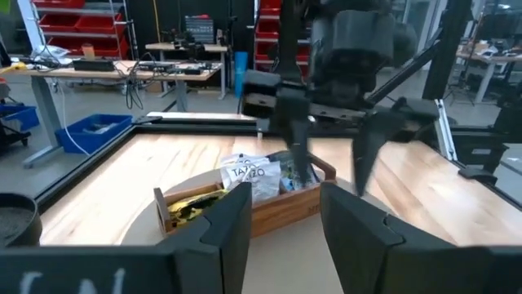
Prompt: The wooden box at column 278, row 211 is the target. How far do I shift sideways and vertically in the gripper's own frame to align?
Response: Right 0.9cm and down 14.0cm

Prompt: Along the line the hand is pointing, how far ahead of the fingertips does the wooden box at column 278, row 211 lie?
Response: 20.2cm

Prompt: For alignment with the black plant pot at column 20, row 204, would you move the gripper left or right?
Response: Left

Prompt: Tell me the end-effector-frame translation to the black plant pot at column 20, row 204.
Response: Left 24.6cm, down 8.2cm and forward 12.3cm

